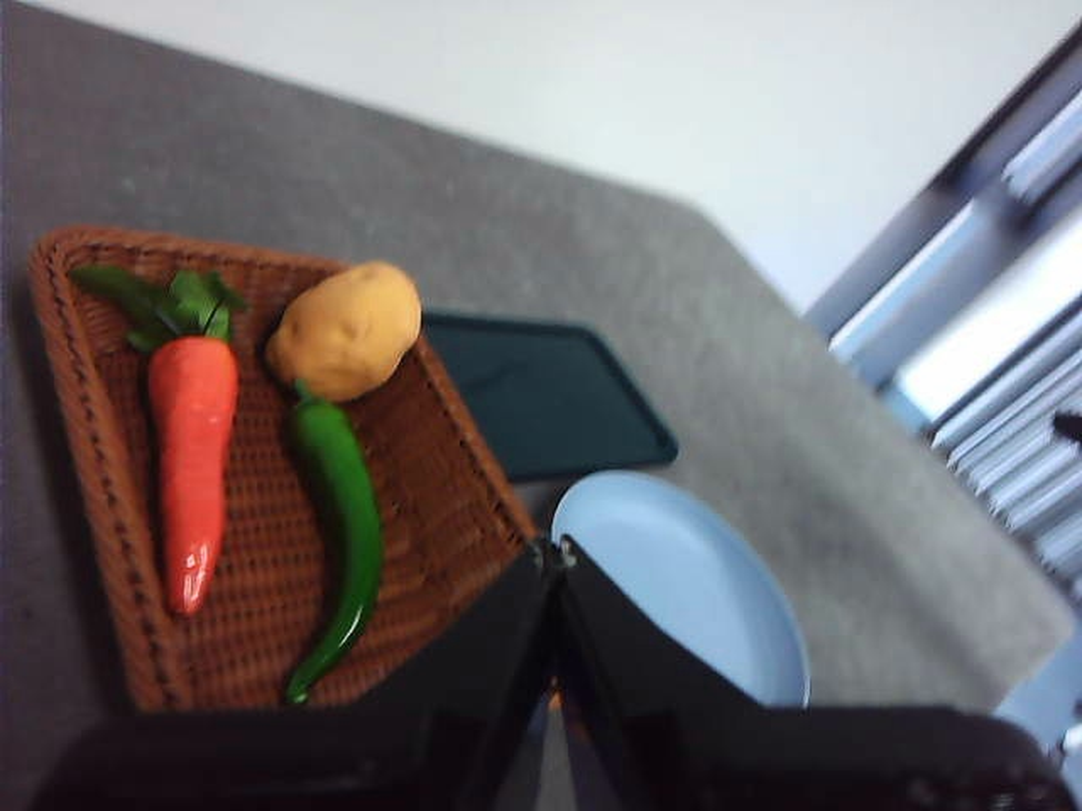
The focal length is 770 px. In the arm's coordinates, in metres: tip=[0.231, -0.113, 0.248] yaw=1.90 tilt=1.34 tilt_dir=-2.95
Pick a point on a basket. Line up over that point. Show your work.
Basket: pixel (102, 440)
Spot straight below the gripper: below the image
Gap right in the image ≈ -0.108 m
Gap up in the image ≈ 0.154 m
Image right, in the arm's axes = (cos(yaw), sin(yaw)) = (cos(1.90), sin(1.90)) = (-0.323, 0.946)
Image up, in the arm's axes = (-sin(yaw), cos(yaw)) = (-0.946, -0.323)
Move = gap right · image right + gap up · image up = -0.108 · (-0.323, 0.946) + 0.154 · (-0.946, -0.323) = (-0.111, -0.152) m
Target = tip + move = (0.231, -0.113) + (-0.111, -0.152) = (0.120, -0.265) m
Distance to move = √((-0.111)² + (-0.152)²) = 0.188 m
Lined up before moving (within 0.02 m)? 0.188 ≥ 0.02, so no
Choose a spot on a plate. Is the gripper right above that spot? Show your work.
Plate: pixel (694, 583)
Spot straight below the gripper: below the image
Gap right in the image ≈ 0.248 m
Gap up in the image ≈ 0.284 m
Image right, in the arm's axes = (cos(yaw), sin(yaw)) = (cos(1.90), sin(1.90)) = (-0.323, 0.946)
Image up, in the arm's axes = (-sin(yaw), cos(yaw)) = (-0.946, -0.323)
Move = gap right · image right + gap up · image up = 0.248 · (-0.323, 0.946) + 0.284 · (-0.946, -0.323) = (-0.349, 0.143) m
Target = tip + move = (0.231, -0.113) + (-0.349, 0.143) = (-0.118, 0.030) m
Distance to move = √((-0.349)² + 0.143²) = 0.377 m
Lined up (within 0.02 m)? 0.377 ≥ 0.02, so no
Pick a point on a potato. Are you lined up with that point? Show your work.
Potato: pixel (347, 330)
Spot straight below the gripper: below the image
Gap right in the image ≈ -0.040 m
Gap up in the image ≈ 0.278 m
Image right, in the arm's axes = (cos(yaw), sin(yaw)) = (cos(1.90), sin(1.90)) = (-0.323, 0.946)
Image up, in the arm's axes = (-sin(yaw), cos(yaw)) = (-0.946, -0.323)
Move = gap right · image right + gap up · image up = -0.040 · (-0.323, 0.946) + 0.278 · (-0.946, -0.323) = (-0.250, -0.128) m
Target = tip + move = (0.231, -0.113) + (-0.250, -0.128) = (-0.019, -0.241) m
Distance to move = √((-0.250)² + (-0.128)²) = 0.281 m
Lined up (within 0.02 m)? 0.281 ≥ 0.02, so no
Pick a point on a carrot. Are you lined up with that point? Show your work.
Carrot: pixel (191, 465)
Spot straight below the gripper: below the image
Gap right in the image ≈ -0.077 m
Gap up in the image ≈ 0.180 m
Image right, in the arm's axes = (cos(yaw), sin(yaw)) = (cos(1.90), sin(1.90)) = (-0.323, 0.946)
Image up, in the arm's axes = (-sin(yaw), cos(yaw)) = (-0.946, -0.323)
Move = gap right · image right + gap up · image up = -0.077 · (-0.323, 0.946) + 0.180 · (-0.946, -0.323) = (-0.145, -0.131) m
Target = tip + move = (0.231, -0.113) + (-0.145, -0.131) = (0.086, -0.244) m
Distance to move = √((-0.145)² + (-0.131)²) = 0.195 m
Lined up (within 0.02 m)? 0.195 ≥ 0.02, so no
